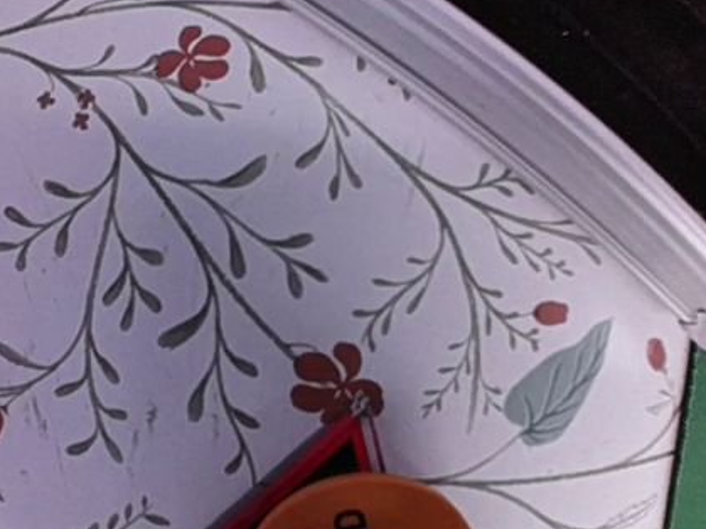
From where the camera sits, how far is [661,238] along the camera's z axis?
3.44 inches

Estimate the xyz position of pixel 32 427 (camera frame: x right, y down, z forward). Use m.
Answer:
(-0.070, 0.035, 0.108)

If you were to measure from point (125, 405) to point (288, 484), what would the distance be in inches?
1.49

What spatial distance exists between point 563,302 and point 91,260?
0.10 meters

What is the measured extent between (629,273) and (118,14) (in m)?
0.13

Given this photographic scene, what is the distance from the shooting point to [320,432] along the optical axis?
11.5 centimetres

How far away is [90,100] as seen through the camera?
0.368ft

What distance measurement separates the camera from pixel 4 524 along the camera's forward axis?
0.11 meters

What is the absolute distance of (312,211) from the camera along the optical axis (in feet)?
0.38

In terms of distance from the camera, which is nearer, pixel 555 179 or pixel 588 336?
pixel 555 179

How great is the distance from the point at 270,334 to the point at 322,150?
39 mm

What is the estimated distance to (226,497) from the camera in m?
0.11

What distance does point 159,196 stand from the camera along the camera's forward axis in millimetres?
113

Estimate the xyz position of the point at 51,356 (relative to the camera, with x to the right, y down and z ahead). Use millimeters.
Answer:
(-64, 19, 109)

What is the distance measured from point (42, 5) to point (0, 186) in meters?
0.04

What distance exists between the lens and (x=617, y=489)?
120mm

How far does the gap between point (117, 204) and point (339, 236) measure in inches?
1.84

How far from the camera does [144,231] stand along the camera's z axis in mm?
113

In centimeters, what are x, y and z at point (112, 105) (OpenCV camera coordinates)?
(-5.1, -3.5, 11.3)
